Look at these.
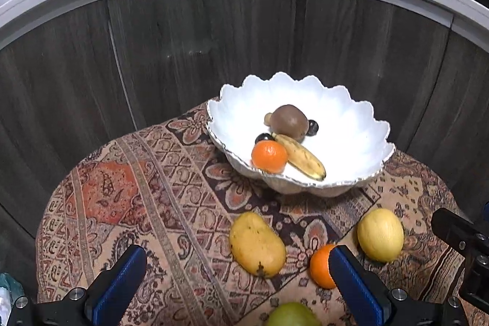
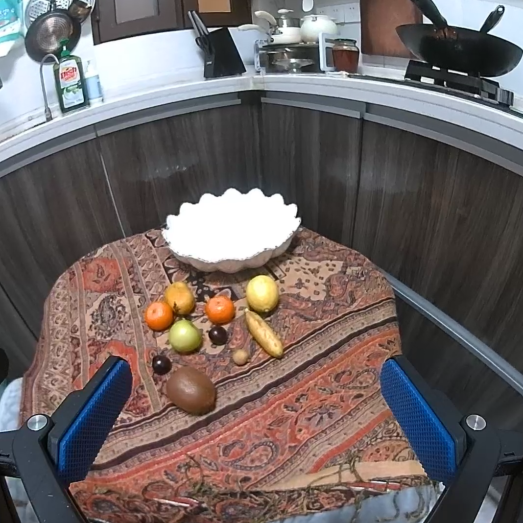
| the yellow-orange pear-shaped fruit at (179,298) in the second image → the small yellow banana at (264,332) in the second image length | 6.2 inches |
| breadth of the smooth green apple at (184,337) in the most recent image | 1.9 inches |
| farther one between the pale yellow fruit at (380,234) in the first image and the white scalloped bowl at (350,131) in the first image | the white scalloped bowl |
